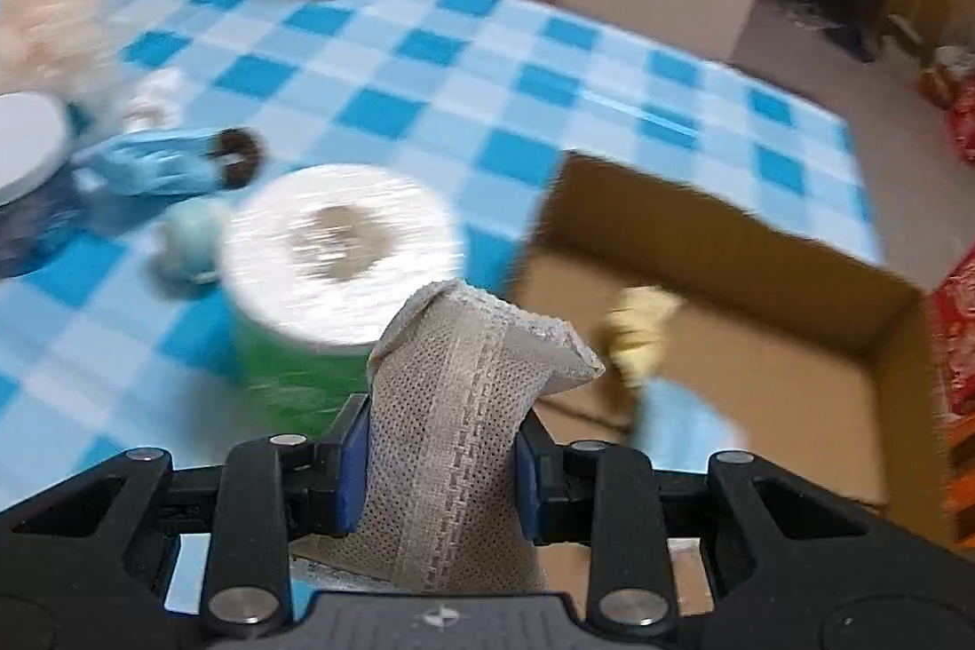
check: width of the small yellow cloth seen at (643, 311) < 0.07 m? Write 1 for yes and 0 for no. 1
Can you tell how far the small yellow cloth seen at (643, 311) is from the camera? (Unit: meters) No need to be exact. ~0.36 m
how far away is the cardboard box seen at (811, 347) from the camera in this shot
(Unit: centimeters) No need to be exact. ~39 cm
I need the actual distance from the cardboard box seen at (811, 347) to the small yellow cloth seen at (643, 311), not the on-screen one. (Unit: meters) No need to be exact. ~0.14 m
